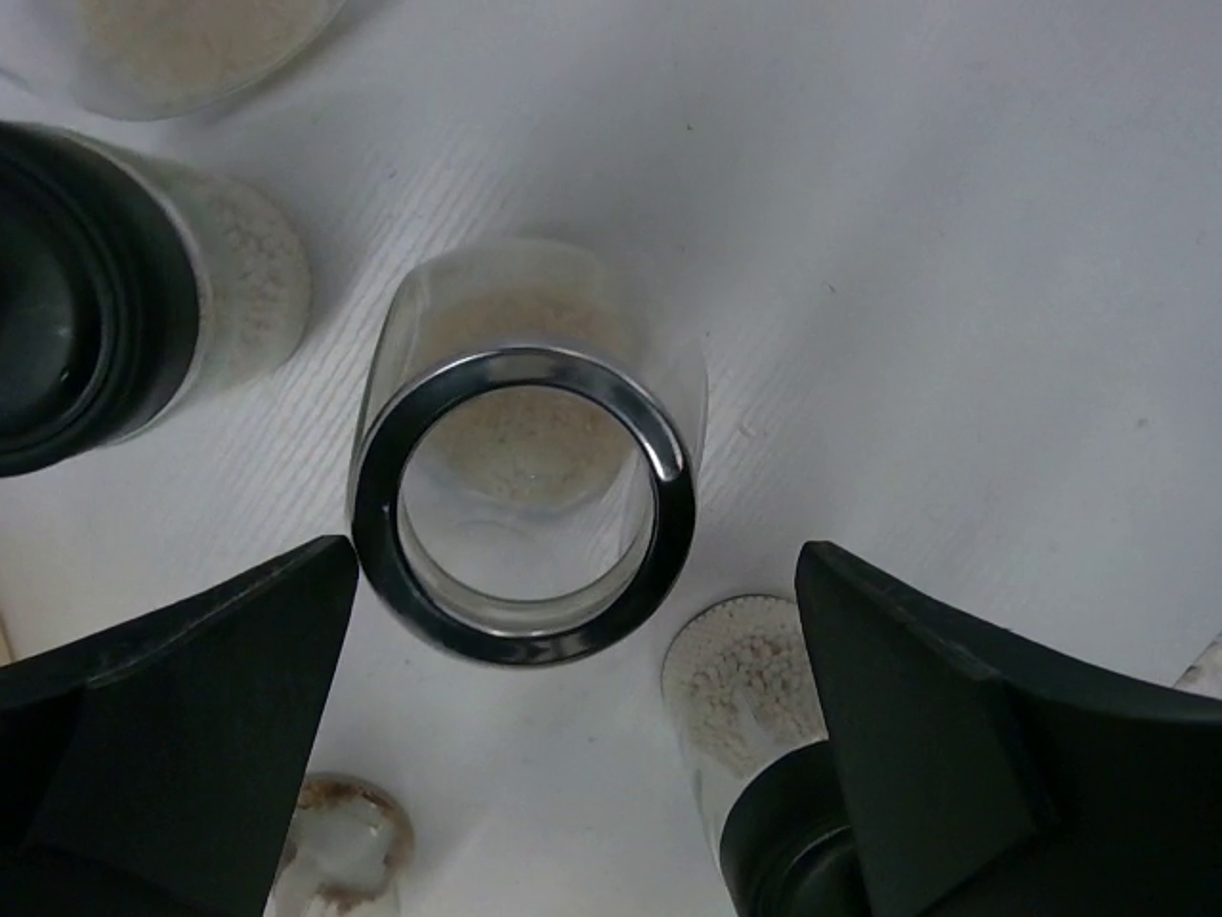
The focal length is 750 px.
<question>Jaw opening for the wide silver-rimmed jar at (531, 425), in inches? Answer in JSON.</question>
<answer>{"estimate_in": 2.5}</answer>
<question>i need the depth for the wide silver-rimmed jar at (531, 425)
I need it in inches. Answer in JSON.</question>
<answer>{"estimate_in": 9.7}</answer>
